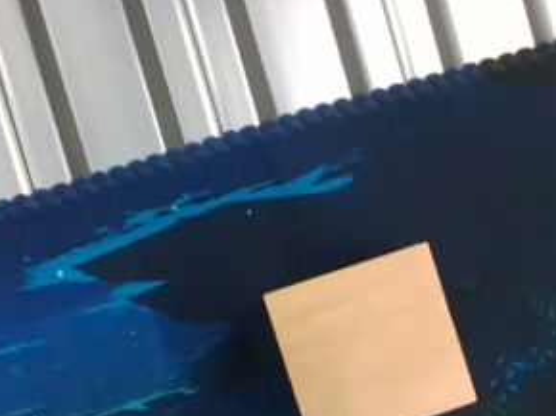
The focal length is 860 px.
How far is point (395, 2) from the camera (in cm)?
36.2
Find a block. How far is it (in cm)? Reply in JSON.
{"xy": [367, 336], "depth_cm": 30.2}
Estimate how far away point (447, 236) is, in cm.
36.3
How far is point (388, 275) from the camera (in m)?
0.302
